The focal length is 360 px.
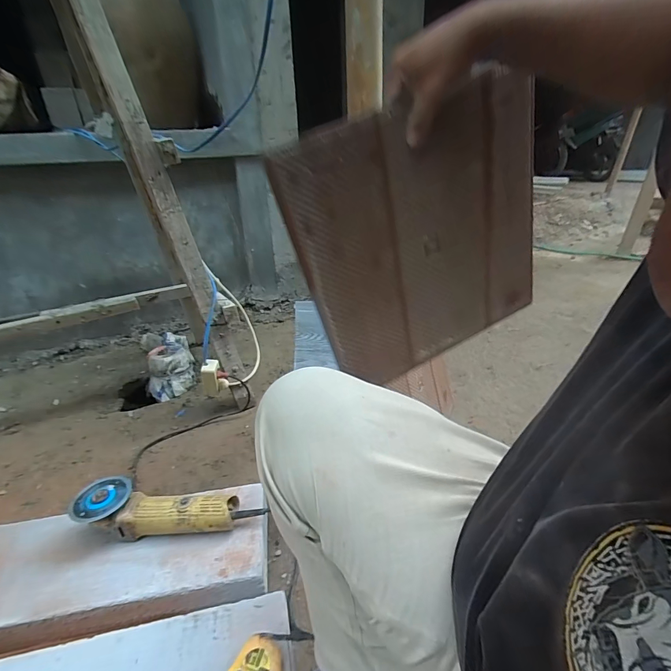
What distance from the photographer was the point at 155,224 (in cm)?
128.9

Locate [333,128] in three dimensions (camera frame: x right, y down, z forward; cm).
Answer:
(-0.2, -24.2, 42.2)

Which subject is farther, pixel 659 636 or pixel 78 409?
pixel 78 409

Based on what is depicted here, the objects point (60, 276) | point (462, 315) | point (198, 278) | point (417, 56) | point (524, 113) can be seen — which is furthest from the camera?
point (60, 276)

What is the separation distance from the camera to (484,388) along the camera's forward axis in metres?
1.20

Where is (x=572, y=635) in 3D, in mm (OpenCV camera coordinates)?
(102, 129, 156)

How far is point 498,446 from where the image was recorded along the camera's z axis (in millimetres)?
402

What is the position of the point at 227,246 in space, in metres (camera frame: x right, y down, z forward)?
(-0.512, -0.422, 1.720)

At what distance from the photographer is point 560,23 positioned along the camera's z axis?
389mm

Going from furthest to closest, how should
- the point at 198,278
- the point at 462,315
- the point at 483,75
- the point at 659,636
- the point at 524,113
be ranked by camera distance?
the point at 198,278, the point at 462,315, the point at 524,113, the point at 483,75, the point at 659,636

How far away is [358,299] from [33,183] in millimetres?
1456

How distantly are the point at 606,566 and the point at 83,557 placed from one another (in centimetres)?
82.5

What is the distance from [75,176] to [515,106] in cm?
150.0

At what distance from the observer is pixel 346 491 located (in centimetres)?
35.1

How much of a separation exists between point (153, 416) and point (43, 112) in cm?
201.5

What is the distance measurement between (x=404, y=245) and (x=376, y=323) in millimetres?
124

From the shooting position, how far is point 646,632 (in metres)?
0.13

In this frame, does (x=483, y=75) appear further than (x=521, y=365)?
No

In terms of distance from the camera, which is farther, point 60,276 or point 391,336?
point 60,276

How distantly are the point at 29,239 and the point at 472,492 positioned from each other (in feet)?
5.58

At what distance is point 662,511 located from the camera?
14.2cm

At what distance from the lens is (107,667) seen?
1.681 ft

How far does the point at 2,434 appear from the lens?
112.5cm
